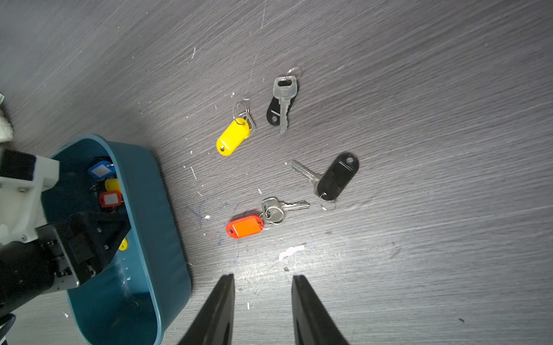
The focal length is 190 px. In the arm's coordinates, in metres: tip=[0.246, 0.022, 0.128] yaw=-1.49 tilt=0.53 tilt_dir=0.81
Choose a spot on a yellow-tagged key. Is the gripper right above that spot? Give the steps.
Yellow-tagged key: at (232, 137)
Spot straight below the gripper: (312, 215)
Offset right in the image ≈ -0.088 m
Offset up in the image ≈ 0.078 m
Image right, in the arm's axes = (cos(yaw), sin(yaw)) = (cos(-1.49), sin(-1.49)) = (0.081, -0.997)
Image up, in the arm's axes = (-sin(yaw), cos(yaw)) = (0.997, 0.081)
Move = offset right × image right + offset up × image up = -0.088 × (0.081, -0.997) + 0.078 × (0.997, 0.081) = (0.071, 0.094) m
New position = tip + move = (0.246, 0.022) + (0.071, 0.094) = (0.317, 0.116) m
Distance to move = √(0.071² + 0.094²) = 0.118 m
Lined up (within 0.02 m)? 0.118 ≥ 0.02, so no
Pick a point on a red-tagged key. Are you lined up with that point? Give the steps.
Red-tagged key: at (243, 226)
Spot straight below the gripper: (312, 215)
Offset right in the image ≈ -0.078 m
Offset up in the image ≈ -0.019 m
Image right, in the arm's axes = (cos(yaw), sin(yaw)) = (cos(-1.49), sin(-1.49)) = (0.081, -0.997)
Image up, in the arm's axes = (-sin(yaw), cos(yaw)) = (0.997, 0.081)
Move = offset right × image right + offset up × image up = -0.078 × (0.081, -0.997) + (-0.019) × (0.997, 0.081) = (-0.025, 0.076) m
New position = tip + move = (0.246, 0.022) + (-0.025, 0.076) = (0.221, 0.098) m
Distance to move = √((-0.025)² + 0.076²) = 0.080 m
Lined up (within 0.02 m)? 0.080 ≥ 0.02, so no
